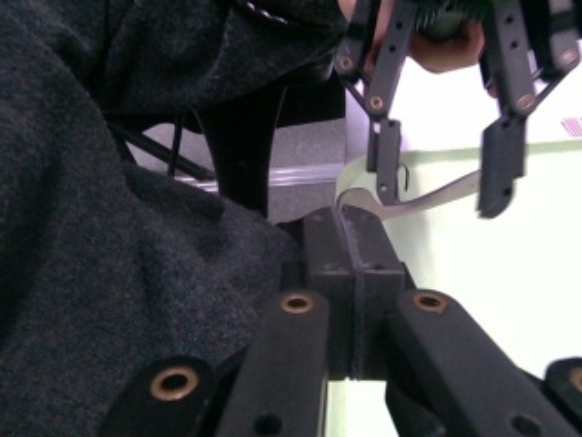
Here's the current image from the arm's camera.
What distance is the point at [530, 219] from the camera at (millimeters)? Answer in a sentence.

The point at [530, 219] lies at roughly 273 mm from the camera.

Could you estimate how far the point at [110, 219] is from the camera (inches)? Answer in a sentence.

Relative to the camera, the point at [110, 219] sits at a depth of 9.9 in.

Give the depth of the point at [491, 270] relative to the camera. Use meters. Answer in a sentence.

In this image, the depth of the point at [491, 270] is roughly 0.251 m.

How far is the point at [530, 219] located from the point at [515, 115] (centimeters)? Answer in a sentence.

The vector from the point at [530, 219] to the point at [515, 115] has a length of 13.6 cm.

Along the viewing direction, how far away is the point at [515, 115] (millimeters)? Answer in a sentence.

Along the camera's viewing axis, the point at [515, 115] is 166 mm out.

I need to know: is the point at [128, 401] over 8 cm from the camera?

No.

